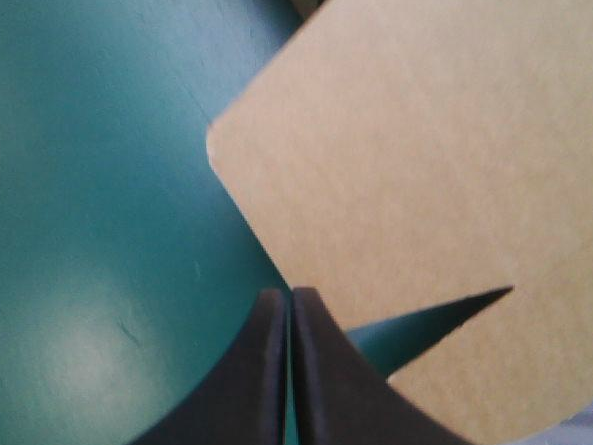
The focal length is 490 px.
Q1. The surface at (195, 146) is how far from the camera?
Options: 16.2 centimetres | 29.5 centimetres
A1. 29.5 centimetres

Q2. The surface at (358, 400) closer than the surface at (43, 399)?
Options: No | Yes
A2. Yes

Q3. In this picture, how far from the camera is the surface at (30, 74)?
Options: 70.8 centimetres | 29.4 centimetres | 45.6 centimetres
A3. 29.4 centimetres

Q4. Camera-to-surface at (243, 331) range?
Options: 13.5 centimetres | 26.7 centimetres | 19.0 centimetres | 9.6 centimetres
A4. 9.6 centimetres

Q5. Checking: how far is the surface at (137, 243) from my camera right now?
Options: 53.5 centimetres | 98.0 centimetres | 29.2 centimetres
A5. 29.2 centimetres

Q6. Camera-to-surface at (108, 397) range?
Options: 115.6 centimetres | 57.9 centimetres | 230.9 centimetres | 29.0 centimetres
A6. 29.0 centimetres

